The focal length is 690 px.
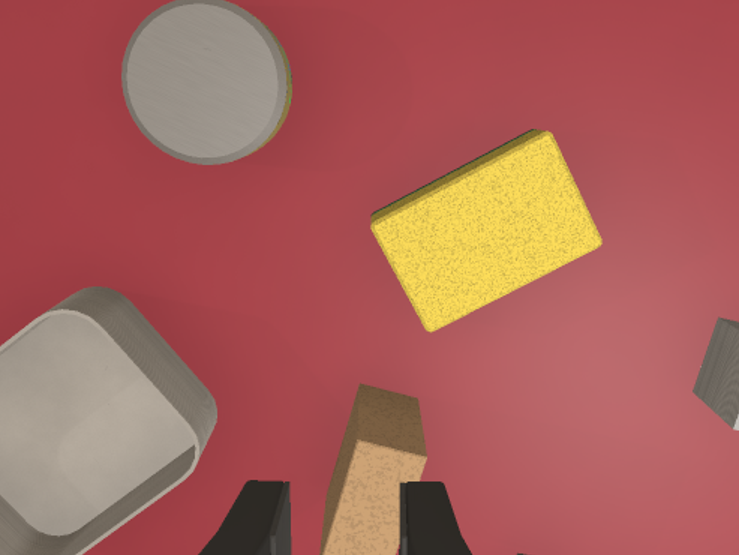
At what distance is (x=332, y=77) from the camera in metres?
0.39

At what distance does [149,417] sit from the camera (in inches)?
17.18

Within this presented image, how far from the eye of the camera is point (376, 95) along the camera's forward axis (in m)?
0.39

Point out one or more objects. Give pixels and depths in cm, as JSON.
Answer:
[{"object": "tray", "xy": [56, 437], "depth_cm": 44.0}, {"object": "box", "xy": [370, 485], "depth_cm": 36.8}, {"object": "can", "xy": [206, 80], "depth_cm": 35.4}, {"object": "sponge", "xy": [486, 228], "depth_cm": 37.4}]

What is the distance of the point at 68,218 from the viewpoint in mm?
408

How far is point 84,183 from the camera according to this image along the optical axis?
15.87 inches

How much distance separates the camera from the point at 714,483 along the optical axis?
0.45 meters

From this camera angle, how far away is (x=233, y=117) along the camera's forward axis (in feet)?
1.18

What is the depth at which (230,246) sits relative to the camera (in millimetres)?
412

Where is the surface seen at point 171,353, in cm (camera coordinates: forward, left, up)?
(42.4, 11.9, -4.5)

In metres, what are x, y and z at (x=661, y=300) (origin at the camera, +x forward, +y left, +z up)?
(0.420, -0.179, -0.014)
